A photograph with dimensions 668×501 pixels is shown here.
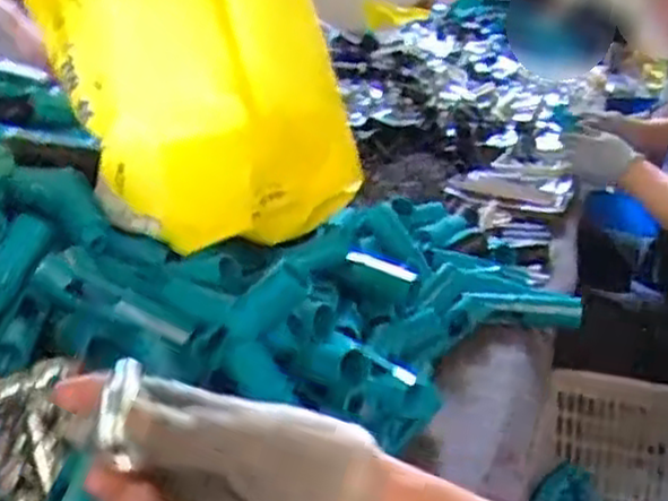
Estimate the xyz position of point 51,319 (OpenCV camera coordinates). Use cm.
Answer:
(-19.7, 4.8, 62.6)

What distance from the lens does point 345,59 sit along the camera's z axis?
6.823ft

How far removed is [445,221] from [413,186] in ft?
1.274

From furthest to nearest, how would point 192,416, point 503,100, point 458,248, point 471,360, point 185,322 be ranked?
point 503,100
point 458,248
point 471,360
point 185,322
point 192,416

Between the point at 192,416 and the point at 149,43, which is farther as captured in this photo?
the point at 149,43

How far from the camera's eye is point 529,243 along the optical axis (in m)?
1.090

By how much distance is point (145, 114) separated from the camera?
2.319ft

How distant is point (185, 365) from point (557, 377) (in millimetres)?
851

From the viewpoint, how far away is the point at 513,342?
0.812 metres

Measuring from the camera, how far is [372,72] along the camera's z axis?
2098 millimetres

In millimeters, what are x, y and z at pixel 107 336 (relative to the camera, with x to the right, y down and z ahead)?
(-162, 62, 636)

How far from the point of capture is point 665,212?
1306 millimetres

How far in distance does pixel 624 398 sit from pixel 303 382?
33.62 inches

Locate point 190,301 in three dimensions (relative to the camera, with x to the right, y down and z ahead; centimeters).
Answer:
(-10.8, 3.9, 66.4)

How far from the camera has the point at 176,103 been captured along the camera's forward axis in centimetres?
71.6

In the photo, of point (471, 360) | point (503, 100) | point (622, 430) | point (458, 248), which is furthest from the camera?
point (503, 100)

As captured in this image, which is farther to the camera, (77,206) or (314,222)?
(314,222)

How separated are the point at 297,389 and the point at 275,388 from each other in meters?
0.016

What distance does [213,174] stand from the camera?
0.691 metres

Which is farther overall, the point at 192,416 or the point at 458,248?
the point at 458,248

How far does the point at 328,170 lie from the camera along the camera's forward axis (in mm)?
747

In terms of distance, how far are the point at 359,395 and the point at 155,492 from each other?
286 millimetres

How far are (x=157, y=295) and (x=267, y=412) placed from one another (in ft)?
1.043
